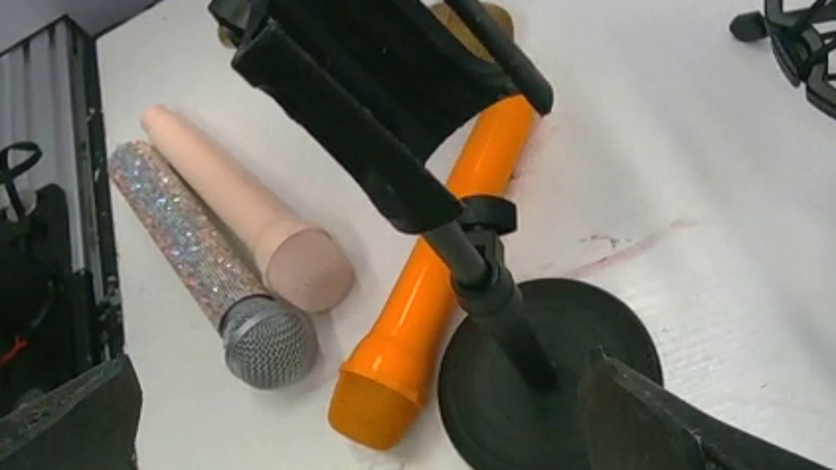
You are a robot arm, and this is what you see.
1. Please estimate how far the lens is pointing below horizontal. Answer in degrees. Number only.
57
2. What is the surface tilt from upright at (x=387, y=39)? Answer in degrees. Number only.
26
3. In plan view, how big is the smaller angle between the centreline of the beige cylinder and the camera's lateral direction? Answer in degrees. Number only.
48
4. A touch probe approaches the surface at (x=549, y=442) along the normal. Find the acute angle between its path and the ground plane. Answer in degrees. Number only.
80
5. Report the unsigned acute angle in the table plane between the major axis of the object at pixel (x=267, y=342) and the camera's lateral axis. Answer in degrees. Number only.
51
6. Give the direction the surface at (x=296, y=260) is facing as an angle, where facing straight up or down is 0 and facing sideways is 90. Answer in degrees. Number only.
35
